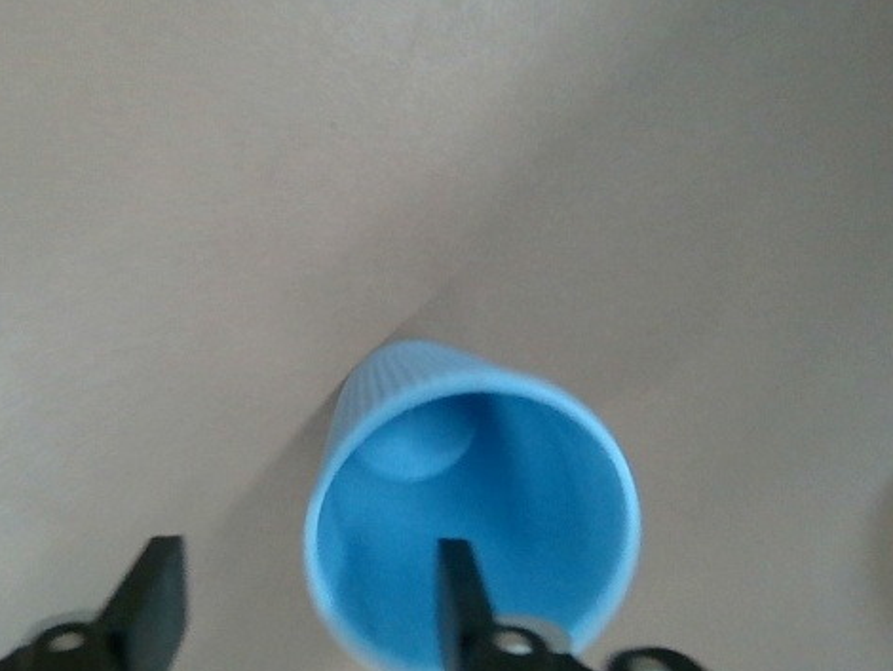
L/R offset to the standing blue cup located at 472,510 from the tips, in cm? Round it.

5cm to the right.

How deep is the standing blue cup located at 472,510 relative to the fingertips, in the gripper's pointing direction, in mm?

About 91mm.

